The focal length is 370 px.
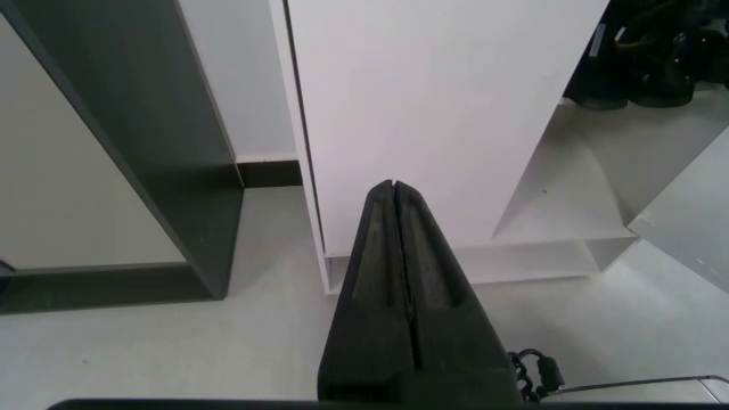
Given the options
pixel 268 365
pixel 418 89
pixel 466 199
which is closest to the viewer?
pixel 418 89

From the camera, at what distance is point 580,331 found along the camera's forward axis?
0.600 meters

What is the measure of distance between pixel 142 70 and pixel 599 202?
0.642 m

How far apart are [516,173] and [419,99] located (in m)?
0.161

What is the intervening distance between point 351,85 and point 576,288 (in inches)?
22.41

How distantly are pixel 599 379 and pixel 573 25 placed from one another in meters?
0.524

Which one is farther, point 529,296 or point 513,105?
point 529,296

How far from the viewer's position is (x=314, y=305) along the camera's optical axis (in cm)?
62.8

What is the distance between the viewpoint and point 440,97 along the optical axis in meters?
0.334

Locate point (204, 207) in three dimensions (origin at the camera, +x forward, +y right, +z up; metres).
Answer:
(0.562, -0.235, 0.005)

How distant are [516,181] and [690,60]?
187mm

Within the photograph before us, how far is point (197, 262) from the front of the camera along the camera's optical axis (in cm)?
52.8

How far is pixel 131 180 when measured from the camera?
15.17 inches

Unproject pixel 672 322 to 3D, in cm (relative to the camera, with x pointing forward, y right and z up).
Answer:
(60.6, 52.6, -18.7)

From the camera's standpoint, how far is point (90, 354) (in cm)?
57.4

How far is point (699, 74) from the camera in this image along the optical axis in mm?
332

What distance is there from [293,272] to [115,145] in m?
0.376

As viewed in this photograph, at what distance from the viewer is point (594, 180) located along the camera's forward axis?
57.7cm

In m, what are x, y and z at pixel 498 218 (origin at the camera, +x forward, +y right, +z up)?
(0.487, 0.183, -0.009)

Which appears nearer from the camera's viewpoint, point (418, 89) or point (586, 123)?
point (418, 89)

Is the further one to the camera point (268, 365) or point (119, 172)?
point (268, 365)

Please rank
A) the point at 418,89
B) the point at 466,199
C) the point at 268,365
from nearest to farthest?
the point at 418,89 < the point at 466,199 < the point at 268,365

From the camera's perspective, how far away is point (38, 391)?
0.545 metres
